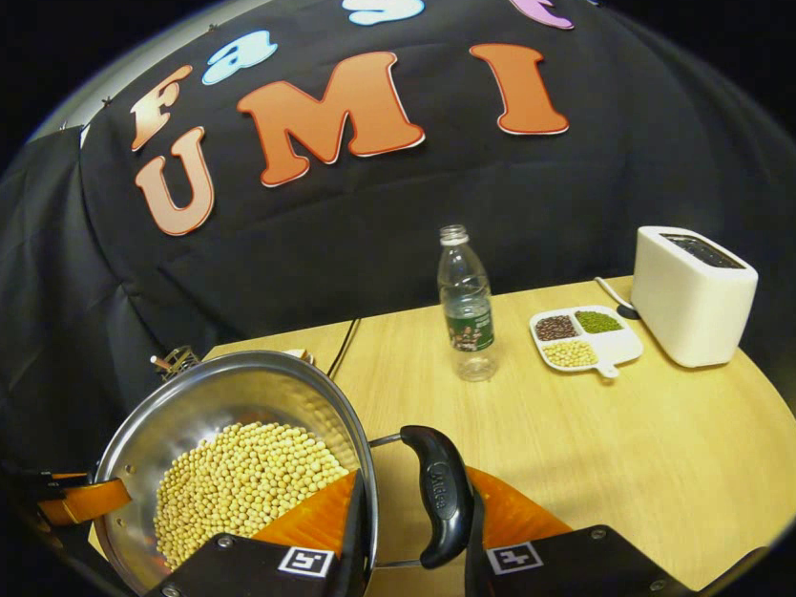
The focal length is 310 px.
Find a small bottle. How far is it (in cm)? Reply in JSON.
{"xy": [461, 270], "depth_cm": 33.9}
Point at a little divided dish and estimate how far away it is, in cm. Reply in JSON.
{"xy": [592, 340], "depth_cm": 39.3}
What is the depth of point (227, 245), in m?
0.647
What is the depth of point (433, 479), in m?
0.107
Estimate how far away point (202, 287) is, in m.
0.729
